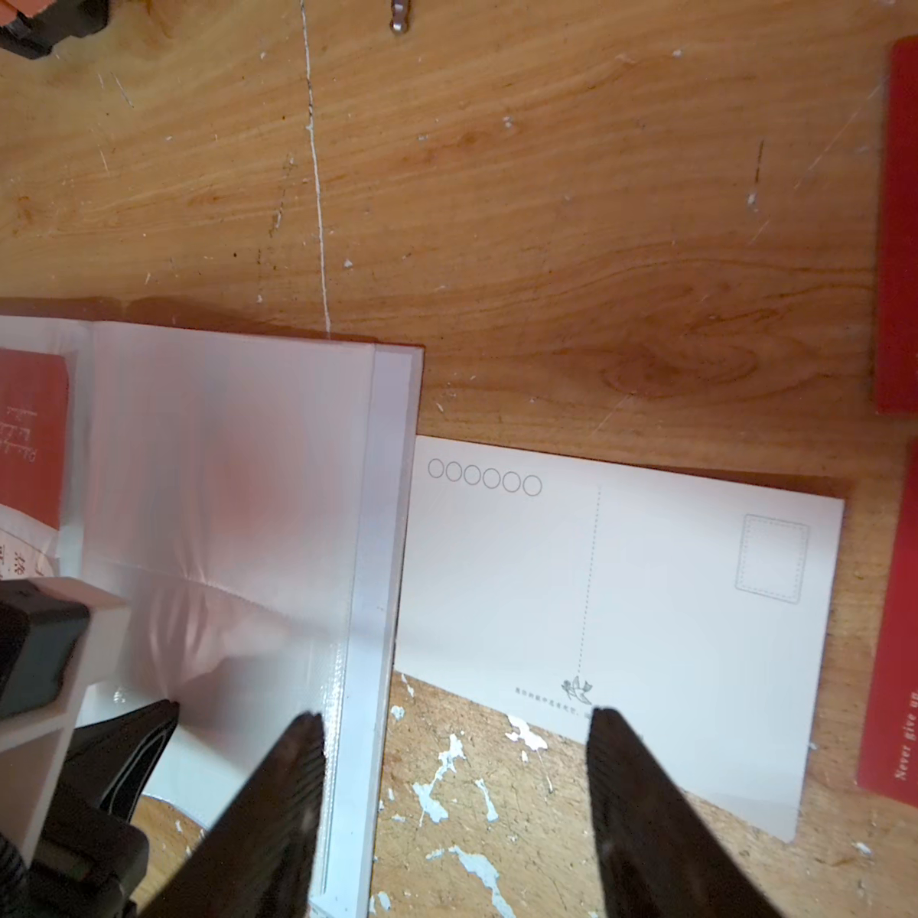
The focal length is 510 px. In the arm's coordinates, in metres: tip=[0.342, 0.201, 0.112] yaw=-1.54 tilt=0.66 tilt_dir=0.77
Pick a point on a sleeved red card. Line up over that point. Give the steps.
Sleeved red card: at (12, 384)
Spot straight below the gripper: (589, 608)
Error right in the picture ≈ -0.356 m
Error up in the picture ≈ 0.090 m
Picture right, in the arm's axes = (cos(yaw), sin(yaw)) = (cos(-1.54), sin(-1.54)) = (0.031, -1.000)
Picture up, in the arm's axes = (-sin(yaw), cos(yaw)) = (1.000, 0.031)
Move = error right × picture right + error up × picture up = -0.356 × (0.031, -1.000) + 0.090 × (1.000, 0.031) = (0.079, 0.359) m
New position = tip + move = (0.342, 0.201) + (0.079, 0.359) = (0.421, 0.560) m
Length of the move = √(0.079² + 0.359²) = 0.368 m
Lined up to begin with (within 0.02 m)? 0.368 ≥ 0.02, so no
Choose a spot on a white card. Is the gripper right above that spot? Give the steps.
White card: at (624, 587)
Spot straight below the gripper: (589, 608)
Error right in the picture ≈ 0.012 m
Error up in the picture ≈ 0.008 m
Picture right, in the arm's axes = (cos(yaw), sin(yaw)) = (cos(-1.54), sin(-1.54)) = (0.031, -1.000)
Picture up, in the arm's axes = (-sin(yaw), cos(yaw)) = (1.000, 0.031)
Move = error right × picture right + error up × picture up = 0.012 × (0.031, -1.000) + 0.008 × (1.000, 0.031) = (0.008, -0.012) m
New position = tip + move = (0.342, 0.201) + (0.008, -0.012) = (0.350, 0.189) m
Length of the move = √(0.008² + (-0.012)²) = 0.014 m
Lined up (within 0.02 m)? 0.014 < 0.02, so yes
